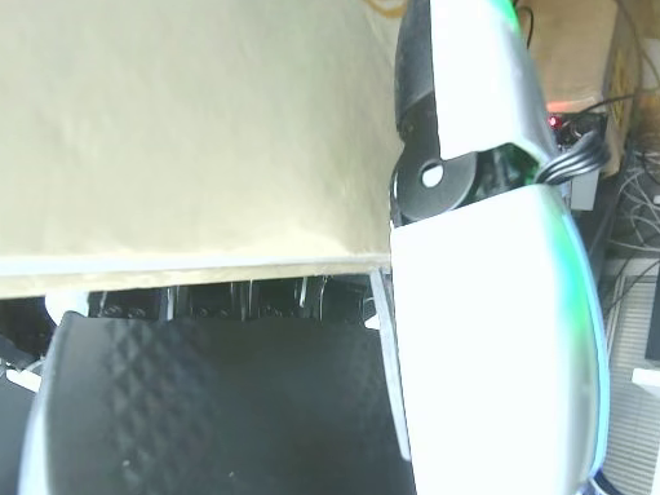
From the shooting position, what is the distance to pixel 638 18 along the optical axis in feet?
2.37

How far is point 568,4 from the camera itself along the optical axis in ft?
2.22

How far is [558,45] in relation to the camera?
660 millimetres

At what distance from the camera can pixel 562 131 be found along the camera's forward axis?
24.72 inches

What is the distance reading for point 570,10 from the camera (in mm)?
672
